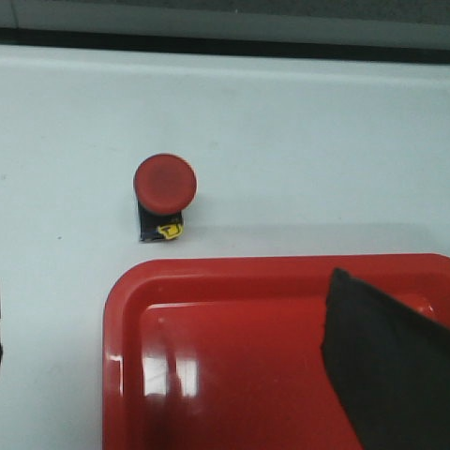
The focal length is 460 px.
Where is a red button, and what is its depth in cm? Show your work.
Position in the image: (164, 178)
Edge pixels: (134, 184), (196, 184)
Size in the image = 196 - 134 = 62 px
True size ~ 3.8 cm
Depth = focal length * true size / size in the image = 460 * 3.8 / 62 = 28.2 cm
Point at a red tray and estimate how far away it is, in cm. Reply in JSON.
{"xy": [214, 366], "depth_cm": 31.5}
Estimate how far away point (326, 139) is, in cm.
39.1
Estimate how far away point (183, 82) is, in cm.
39.7
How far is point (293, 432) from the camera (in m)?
0.305
